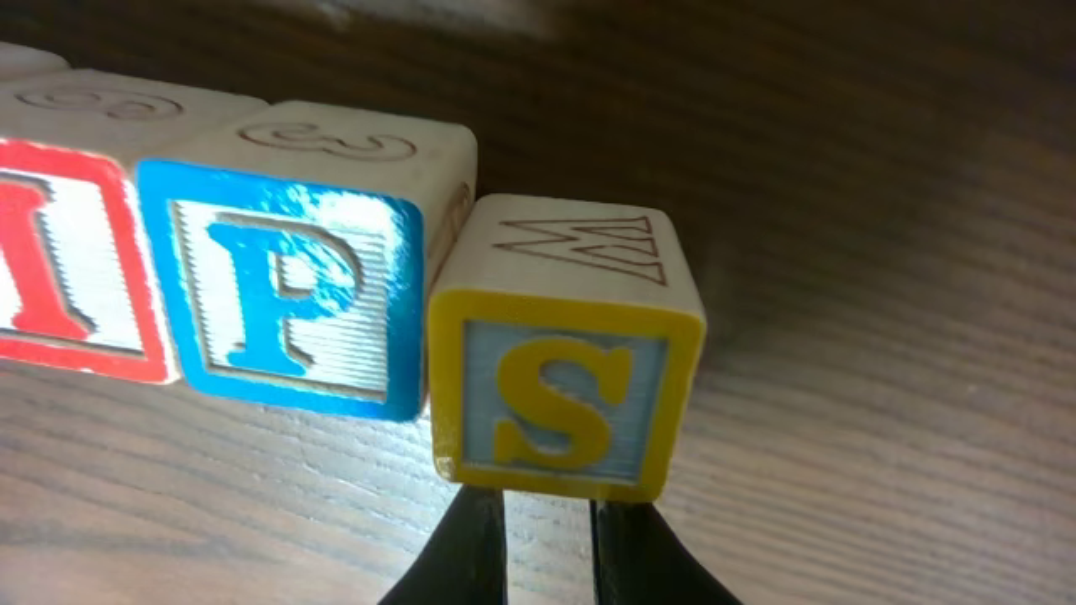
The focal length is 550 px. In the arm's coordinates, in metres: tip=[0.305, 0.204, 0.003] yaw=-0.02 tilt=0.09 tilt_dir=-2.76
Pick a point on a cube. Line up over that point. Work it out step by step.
Cube: at (569, 320)
Spot straight below the gripper: (538, 443)
Error right in the picture: about 0.006 m
Error up in the picture: about 0.046 m
Picture right, in the arm's axes = (cos(yaw), sin(yaw)) = (cos(-0.02), sin(-0.02)) = (1.000, -0.020)
Picture up, in the arm's axes = (-sin(yaw), cos(yaw)) = (0.020, 1.000)
Move = error right * picture right + error up * picture up = 0.006 * (1.000, -0.020) + 0.046 * (0.020, 1.000) = (0.007, 0.046) m
Goal = tip + move = (0.305, 0.204) + (0.007, 0.046) = (0.312, 0.250) m
Distance to move = sqrt(0.007^2 + 0.046^2) = 0.047 m
Already lined up (within 0.02 m)? 0.047 >= 0.02, so no
